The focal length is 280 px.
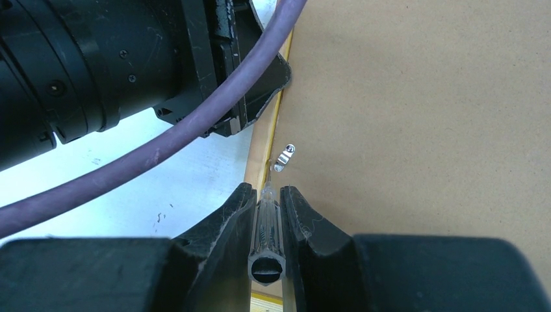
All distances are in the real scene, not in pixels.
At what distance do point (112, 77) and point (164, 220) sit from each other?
0.565 ft

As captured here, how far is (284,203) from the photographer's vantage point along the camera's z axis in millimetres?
112

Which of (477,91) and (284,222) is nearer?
(284,222)

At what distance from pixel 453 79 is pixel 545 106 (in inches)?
2.53

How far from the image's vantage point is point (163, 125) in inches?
10.04

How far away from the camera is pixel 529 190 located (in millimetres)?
200

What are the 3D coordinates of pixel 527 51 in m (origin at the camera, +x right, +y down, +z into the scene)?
(0.185, -0.076, 0.203)

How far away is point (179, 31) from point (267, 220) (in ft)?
0.284

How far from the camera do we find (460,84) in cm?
21.0

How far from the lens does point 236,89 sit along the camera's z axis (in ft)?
0.293

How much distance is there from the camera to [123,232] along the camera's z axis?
0.256m

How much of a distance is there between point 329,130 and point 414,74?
0.078 metres

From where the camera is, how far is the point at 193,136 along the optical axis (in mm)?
88

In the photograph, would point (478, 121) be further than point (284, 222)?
Yes

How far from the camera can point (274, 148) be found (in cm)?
23.3

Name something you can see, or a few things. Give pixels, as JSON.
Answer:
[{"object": "purple cable", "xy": [195, 123]}]

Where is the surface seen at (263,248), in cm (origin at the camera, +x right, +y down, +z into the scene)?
(-0.3, 3.0, 9.2)

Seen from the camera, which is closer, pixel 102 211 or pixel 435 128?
pixel 435 128
